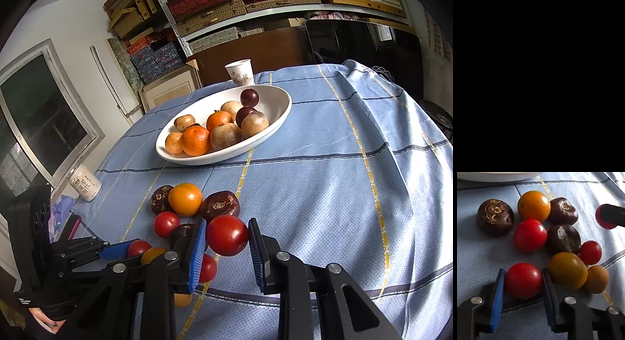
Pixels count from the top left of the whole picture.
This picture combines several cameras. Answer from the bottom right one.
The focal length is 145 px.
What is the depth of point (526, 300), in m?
0.121
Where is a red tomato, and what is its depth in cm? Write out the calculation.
Position in the image: (523, 280)
Endpoints: (505, 280), (542, 280)
Apparent size = 542 - 505 = 37 px
Physical size: about 2.8 cm
Depth = focal length * physical size / apparent size = 145 * 2.8 / 37 = 11.0 cm
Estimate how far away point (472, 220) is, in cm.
16.3
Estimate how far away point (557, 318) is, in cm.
6.9
